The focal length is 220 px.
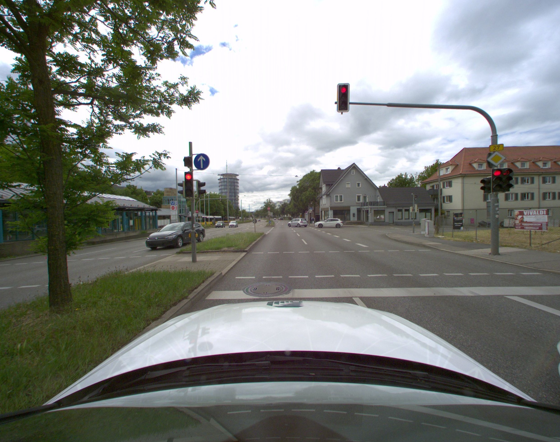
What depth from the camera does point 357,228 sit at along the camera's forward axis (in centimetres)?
3127

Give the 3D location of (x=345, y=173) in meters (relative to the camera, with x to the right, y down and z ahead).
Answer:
(13.03, -9.26, 42.68)

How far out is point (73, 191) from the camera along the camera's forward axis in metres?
3.36

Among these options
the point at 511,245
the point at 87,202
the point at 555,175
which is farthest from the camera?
the point at 555,175

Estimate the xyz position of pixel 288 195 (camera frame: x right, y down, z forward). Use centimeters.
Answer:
(255, -744, 6350)

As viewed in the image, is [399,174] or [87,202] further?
[399,174]

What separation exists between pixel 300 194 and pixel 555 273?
55.7 metres

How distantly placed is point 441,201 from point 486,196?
838 cm

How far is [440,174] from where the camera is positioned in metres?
38.6

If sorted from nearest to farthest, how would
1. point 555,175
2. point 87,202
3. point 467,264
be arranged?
1. point 87,202
2. point 467,264
3. point 555,175

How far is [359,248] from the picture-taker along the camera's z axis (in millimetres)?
10798

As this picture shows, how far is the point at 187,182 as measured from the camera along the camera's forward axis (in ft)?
25.3

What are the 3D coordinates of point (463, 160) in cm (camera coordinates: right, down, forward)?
(3486, -1135, 4095)

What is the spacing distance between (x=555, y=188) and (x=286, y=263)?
59145 mm

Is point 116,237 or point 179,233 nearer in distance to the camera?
point 179,233

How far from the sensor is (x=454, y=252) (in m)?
9.38

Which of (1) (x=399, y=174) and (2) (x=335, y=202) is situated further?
(1) (x=399, y=174)

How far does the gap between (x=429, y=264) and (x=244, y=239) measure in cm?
906

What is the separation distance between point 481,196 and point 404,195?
13058mm

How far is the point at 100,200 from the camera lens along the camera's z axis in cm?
356

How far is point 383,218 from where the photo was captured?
130 ft

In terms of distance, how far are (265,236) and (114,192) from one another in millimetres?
14821

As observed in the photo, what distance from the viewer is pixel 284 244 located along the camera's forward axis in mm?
12962
